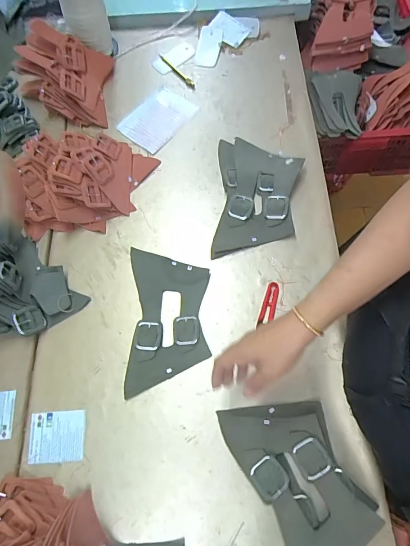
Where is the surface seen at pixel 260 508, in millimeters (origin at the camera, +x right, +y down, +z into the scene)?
(78, 329, 481)

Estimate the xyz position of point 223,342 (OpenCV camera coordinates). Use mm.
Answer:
(30, 115, 570)

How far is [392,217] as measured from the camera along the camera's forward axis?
0.34 m

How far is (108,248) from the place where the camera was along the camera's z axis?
0.64m

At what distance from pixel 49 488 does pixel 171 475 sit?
180 mm

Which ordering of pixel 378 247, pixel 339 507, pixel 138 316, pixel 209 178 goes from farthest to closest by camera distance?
pixel 209 178 → pixel 138 316 → pixel 339 507 → pixel 378 247

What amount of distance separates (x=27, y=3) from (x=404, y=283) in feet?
3.44

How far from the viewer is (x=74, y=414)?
1.780 feet

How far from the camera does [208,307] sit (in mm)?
592

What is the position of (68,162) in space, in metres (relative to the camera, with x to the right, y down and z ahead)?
(-0.239, -0.194, 0.610)

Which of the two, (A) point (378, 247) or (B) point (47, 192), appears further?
(B) point (47, 192)

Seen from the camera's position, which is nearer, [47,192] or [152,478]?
[152,478]

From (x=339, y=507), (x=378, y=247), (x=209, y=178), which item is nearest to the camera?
(x=378, y=247)

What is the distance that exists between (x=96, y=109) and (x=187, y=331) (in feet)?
1.66

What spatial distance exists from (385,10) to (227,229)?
996mm

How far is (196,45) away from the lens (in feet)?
2.62

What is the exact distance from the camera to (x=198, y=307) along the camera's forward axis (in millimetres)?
591

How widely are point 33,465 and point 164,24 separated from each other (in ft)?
3.05

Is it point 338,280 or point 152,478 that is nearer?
point 338,280

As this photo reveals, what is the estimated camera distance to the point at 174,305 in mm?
599

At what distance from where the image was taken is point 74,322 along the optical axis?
0.59 metres

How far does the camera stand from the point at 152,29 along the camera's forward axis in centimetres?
81.1

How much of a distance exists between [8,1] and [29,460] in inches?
38.51
